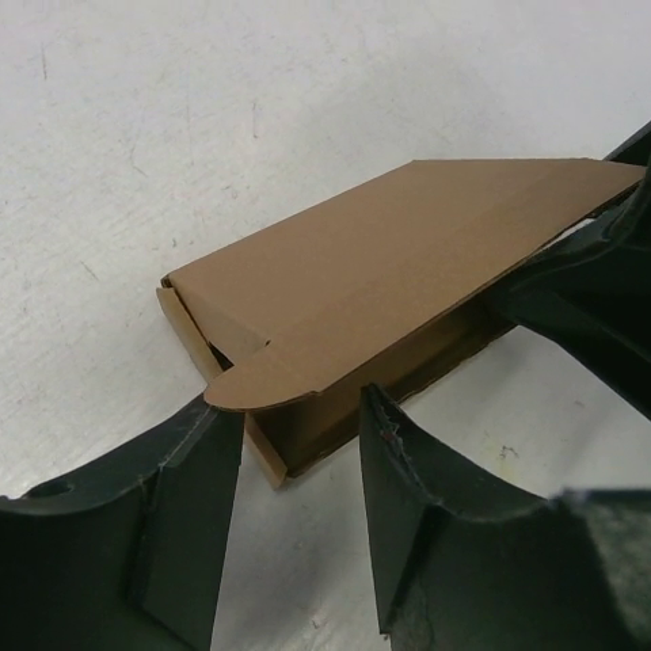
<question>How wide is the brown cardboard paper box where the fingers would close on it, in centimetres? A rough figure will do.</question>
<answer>9 cm.</answer>
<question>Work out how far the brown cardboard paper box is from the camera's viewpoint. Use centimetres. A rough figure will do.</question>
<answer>14 cm.</answer>
